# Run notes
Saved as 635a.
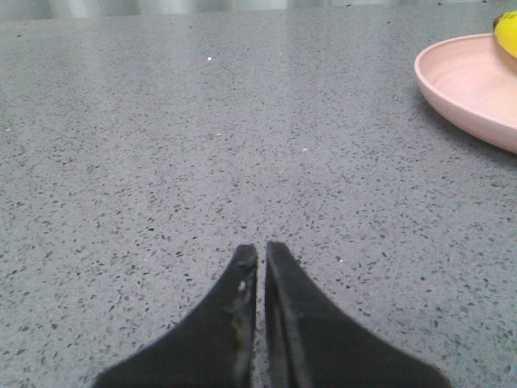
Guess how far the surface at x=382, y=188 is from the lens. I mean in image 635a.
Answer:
22.4 cm.
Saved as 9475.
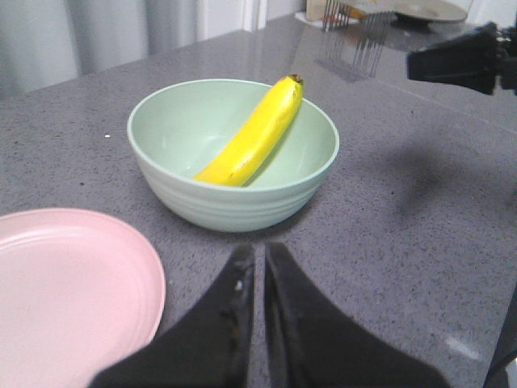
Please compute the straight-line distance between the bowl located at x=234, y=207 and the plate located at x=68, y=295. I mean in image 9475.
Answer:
14.8 cm.
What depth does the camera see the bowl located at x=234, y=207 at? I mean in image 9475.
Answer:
30.9 cm.
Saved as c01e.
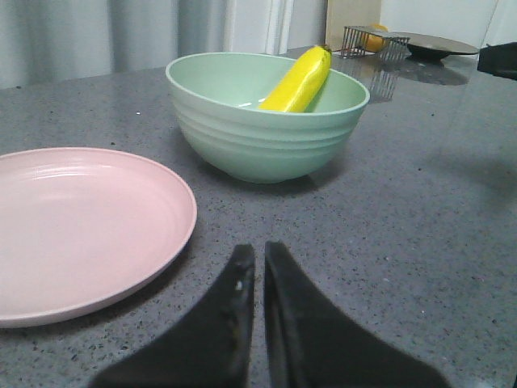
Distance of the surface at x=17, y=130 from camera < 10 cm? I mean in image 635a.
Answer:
No.
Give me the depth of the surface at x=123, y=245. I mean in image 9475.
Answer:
34.4 cm.
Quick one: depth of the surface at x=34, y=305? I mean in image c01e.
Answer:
23.9 cm.
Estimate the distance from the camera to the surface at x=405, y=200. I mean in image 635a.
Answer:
21.4 cm.
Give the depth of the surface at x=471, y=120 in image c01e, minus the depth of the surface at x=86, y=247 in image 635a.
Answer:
49.2 cm.
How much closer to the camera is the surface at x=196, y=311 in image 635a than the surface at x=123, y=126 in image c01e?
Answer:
40.7 cm.
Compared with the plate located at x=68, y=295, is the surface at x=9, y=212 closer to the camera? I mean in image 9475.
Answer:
No.
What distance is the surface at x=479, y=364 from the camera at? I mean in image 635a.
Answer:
14.0 cm.
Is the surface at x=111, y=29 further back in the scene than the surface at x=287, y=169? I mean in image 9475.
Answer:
Yes.
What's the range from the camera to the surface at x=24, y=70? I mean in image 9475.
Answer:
57.7 cm.
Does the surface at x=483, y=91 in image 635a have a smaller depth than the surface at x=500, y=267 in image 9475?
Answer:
Yes.
